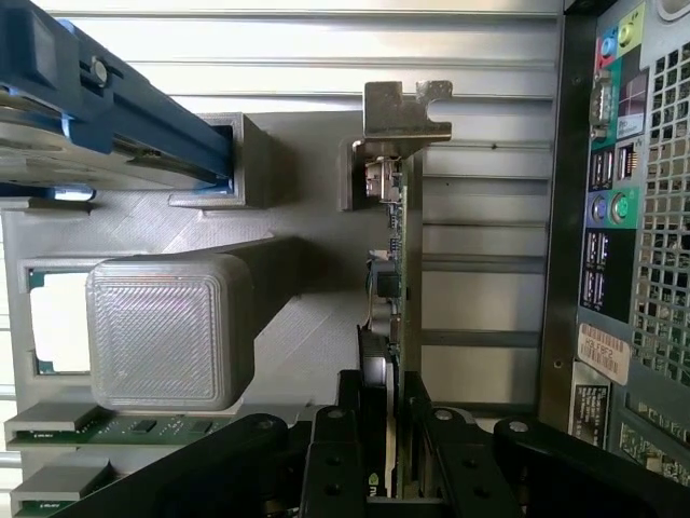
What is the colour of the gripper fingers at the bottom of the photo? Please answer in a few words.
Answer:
They are black.
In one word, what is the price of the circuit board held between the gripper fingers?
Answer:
Unknown; the photo cannot show it.
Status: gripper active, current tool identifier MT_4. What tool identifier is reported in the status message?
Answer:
The reported tool identifier is MT_4.
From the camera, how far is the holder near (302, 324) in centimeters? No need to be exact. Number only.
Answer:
22
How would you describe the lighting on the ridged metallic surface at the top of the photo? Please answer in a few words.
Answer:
Bright, with strong reflections.
